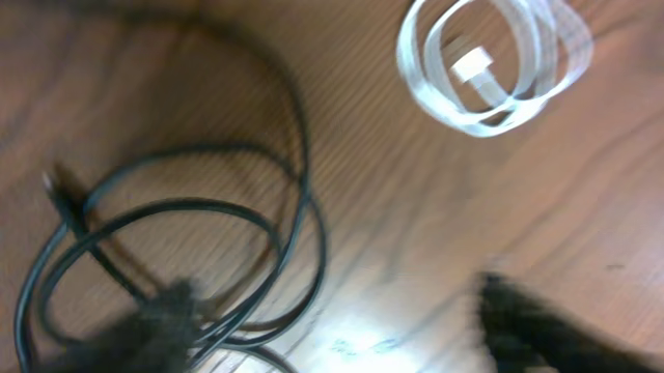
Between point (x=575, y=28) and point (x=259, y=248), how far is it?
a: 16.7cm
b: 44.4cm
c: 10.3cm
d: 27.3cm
d
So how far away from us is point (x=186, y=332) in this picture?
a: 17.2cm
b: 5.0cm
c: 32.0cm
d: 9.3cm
d
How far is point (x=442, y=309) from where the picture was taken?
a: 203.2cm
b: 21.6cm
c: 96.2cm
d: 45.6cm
b
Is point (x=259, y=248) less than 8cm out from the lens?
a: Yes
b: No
b
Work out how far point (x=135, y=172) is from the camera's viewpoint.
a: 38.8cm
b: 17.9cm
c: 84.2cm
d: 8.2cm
b
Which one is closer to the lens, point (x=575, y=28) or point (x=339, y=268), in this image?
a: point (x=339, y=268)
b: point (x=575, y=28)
a
